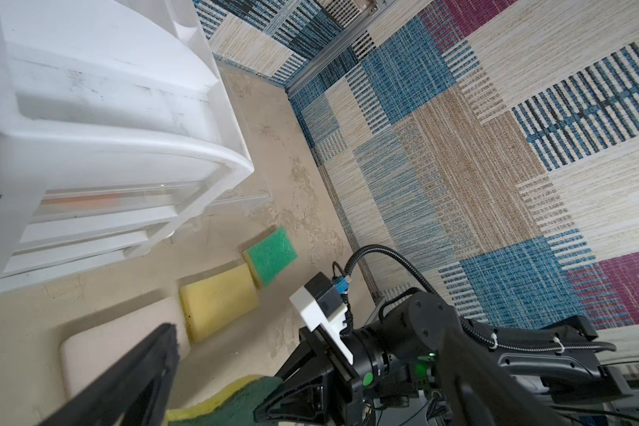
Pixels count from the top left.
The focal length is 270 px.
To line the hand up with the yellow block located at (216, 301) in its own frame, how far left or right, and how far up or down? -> 139 mm left, 229 mm down
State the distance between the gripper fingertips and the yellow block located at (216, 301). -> approx. 345 mm
